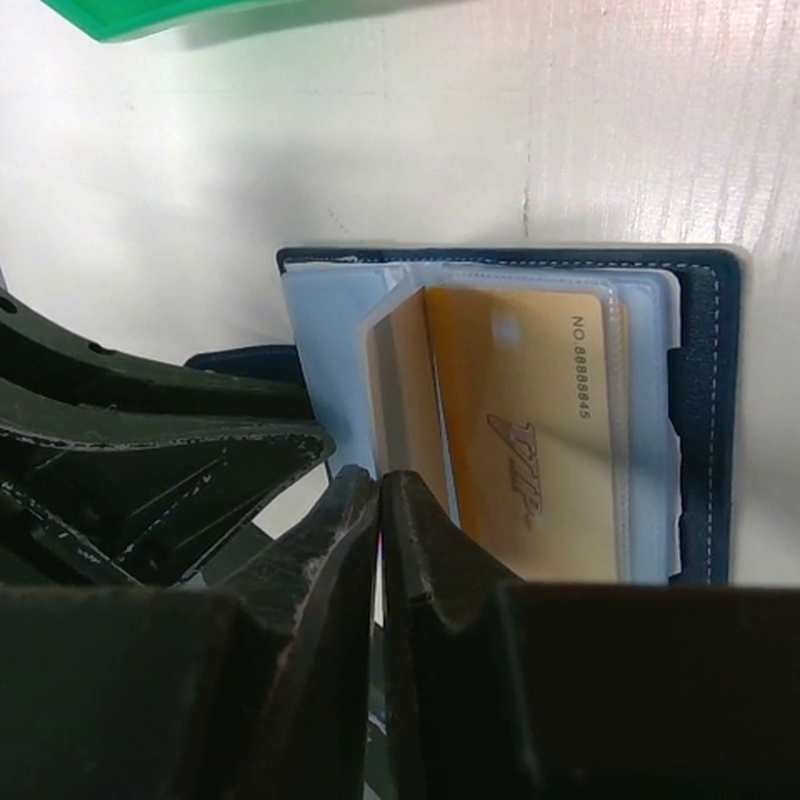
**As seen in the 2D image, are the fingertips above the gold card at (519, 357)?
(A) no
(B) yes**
A

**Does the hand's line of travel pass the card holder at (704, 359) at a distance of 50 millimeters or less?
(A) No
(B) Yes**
A

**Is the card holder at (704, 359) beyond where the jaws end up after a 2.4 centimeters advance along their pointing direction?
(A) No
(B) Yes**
A

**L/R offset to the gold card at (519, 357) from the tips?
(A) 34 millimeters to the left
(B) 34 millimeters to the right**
B

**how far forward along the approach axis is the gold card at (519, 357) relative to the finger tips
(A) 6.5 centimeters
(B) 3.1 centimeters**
B

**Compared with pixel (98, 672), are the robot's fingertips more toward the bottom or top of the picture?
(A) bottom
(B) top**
B

